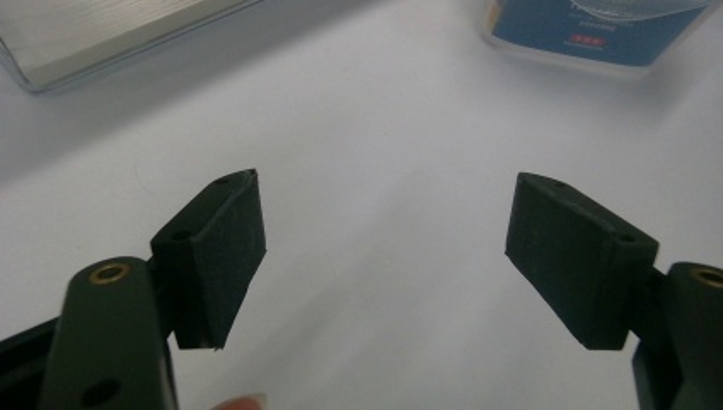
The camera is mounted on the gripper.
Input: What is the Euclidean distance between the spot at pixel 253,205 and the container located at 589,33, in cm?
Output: approx 21.9 cm
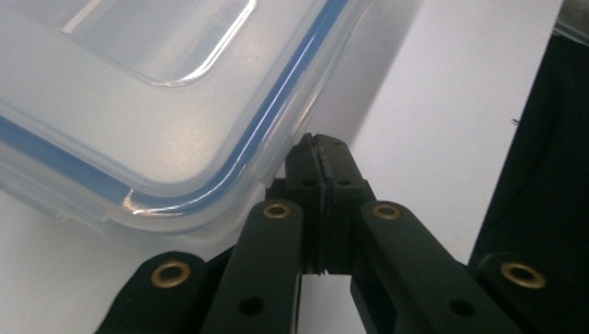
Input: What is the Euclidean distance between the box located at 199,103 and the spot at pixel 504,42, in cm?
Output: approx 17.2 cm
